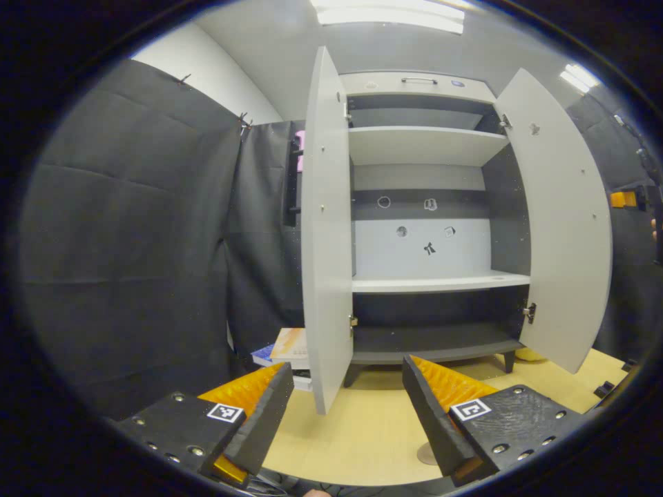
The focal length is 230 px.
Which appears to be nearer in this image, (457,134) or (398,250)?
(457,134)

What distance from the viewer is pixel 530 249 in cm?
40.2

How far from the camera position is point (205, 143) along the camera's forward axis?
2.820ft

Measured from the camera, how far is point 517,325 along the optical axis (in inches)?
16.02

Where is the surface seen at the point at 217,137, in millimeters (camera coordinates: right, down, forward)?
(-619, -675, 931)

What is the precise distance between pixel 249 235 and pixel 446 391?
103.1 cm

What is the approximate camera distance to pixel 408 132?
0.502m

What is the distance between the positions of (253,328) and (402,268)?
783mm

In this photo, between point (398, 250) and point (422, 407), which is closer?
point (422, 407)

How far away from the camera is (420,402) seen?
87 millimetres

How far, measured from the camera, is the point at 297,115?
8.421 ft

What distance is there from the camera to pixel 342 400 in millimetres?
437

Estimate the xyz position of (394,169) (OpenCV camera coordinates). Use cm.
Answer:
(22.2, -32.5, 72.6)

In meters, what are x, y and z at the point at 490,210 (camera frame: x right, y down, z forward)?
(0.565, -0.157, 0.629)

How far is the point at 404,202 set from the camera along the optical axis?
723mm

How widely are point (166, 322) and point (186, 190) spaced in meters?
0.629

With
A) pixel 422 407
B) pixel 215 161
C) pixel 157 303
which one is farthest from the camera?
pixel 215 161

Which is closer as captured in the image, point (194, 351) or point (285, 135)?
point (194, 351)

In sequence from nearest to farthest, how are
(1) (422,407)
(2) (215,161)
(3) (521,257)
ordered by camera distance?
(1) (422,407) → (3) (521,257) → (2) (215,161)

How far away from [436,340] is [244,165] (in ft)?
4.058

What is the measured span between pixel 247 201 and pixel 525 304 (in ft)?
3.910

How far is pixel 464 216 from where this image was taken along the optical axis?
2.217ft

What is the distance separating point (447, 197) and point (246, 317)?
1.064 m
